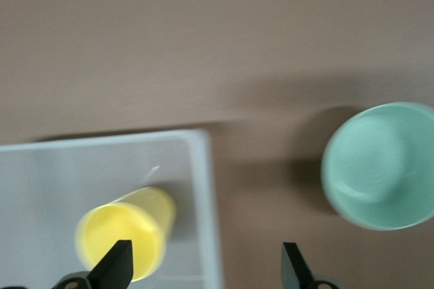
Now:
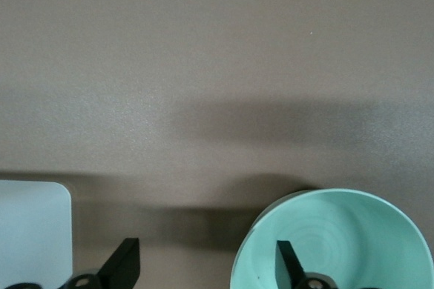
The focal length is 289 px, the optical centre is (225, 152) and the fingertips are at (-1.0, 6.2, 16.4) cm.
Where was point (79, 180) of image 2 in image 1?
[210, 126]
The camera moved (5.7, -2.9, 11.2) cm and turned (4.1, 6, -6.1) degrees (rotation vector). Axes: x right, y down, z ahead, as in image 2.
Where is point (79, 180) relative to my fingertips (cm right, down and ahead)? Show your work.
In image 1: (210, 126)
Lens distortion: small
Corrected for the turn = (210, 126) rotated by (-4.1, -6, 6.1) degrees = (181, 143)
Parallax in x = 181 − 79 = 102 px
Pixels from centre = 181 − 225 = -44 px
Depth = (focal length × move right − pixels from centre × move ahead) / parallax = (289 × 5.7 − (-44) × 11.2) / 102 = (1647.3 − (-492.8)) / 102 = 2140.1 / 102 = 21.0 cm
Right of the camera ≈ -10.8 cm
Down from the camera ≈ 2.1 cm
From the fingertips = (right, down, depth) − fingertips = (-10.8, 2.1, 21.0) − (-1.0, 6.2, 16.4) = (-9.8, -4.1, 4.6) cm
Would closing now pinch that exact spot? no
